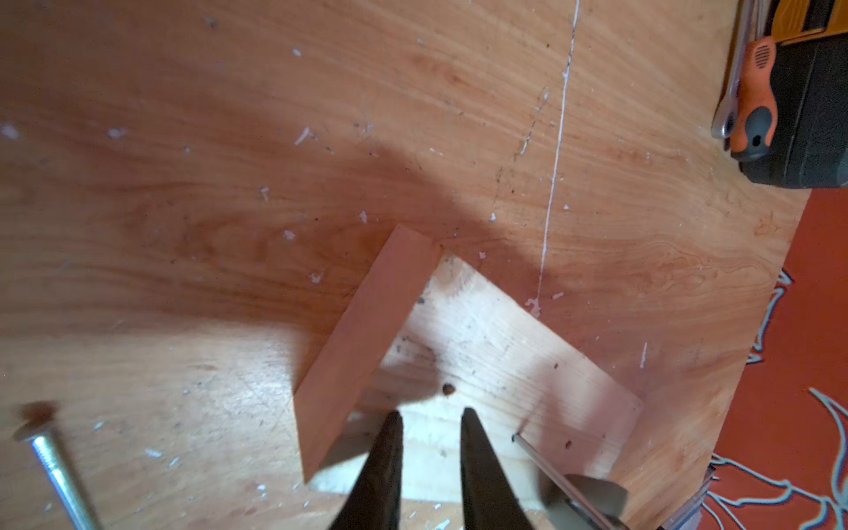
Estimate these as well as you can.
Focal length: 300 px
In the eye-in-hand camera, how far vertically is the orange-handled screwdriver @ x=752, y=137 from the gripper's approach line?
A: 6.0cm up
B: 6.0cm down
A
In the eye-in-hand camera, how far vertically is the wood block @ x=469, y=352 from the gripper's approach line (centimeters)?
1.2cm up
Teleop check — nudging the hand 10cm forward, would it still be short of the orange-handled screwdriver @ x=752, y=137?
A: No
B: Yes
B
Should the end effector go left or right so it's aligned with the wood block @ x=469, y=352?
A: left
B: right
B
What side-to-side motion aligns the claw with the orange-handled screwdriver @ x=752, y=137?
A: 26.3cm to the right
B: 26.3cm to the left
A
